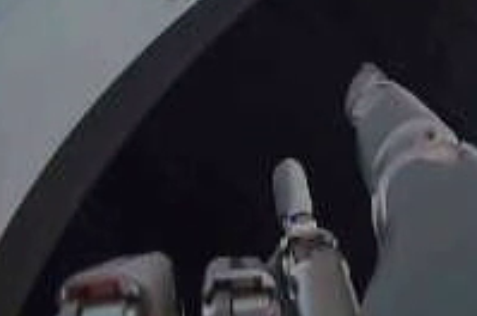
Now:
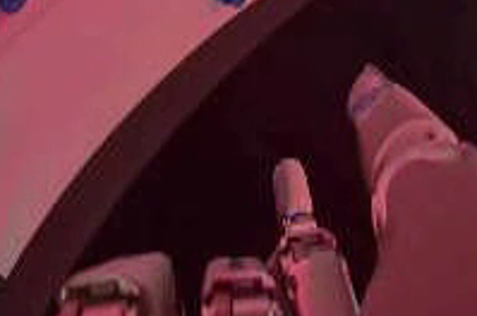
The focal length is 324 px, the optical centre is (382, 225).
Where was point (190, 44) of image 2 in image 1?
[149, 36]
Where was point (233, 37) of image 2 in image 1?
[193, 26]
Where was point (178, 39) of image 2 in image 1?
[136, 32]
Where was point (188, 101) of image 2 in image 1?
[151, 93]
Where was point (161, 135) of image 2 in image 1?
[126, 128]
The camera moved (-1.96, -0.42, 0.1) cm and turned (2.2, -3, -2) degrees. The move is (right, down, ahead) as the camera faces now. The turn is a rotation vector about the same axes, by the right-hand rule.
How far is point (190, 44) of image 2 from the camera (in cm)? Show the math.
Same point in image 1: (149, 36)
Lens distortion: too large to triangulate
Estimated depth ≈ 22.3 cm
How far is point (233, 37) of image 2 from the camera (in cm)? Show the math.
Same point in image 1: (193, 26)
Lens distortion: too large to triangulate
Estimated depth ≈ 29.5 cm
